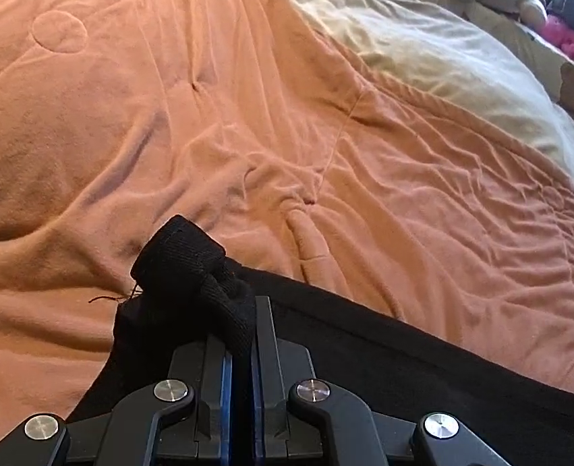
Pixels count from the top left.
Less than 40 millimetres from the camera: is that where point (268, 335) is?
no
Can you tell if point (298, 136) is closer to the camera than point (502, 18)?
yes
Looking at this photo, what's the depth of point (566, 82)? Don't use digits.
one thousand eighty-five millimetres
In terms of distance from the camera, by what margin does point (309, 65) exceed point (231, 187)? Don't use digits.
one hundred ninety-five millimetres
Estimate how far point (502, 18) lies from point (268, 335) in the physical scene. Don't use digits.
one thousand three hundred sixty-four millimetres
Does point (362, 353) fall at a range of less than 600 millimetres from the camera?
yes
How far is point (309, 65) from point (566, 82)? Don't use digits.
one thousand eighty-four millimetres
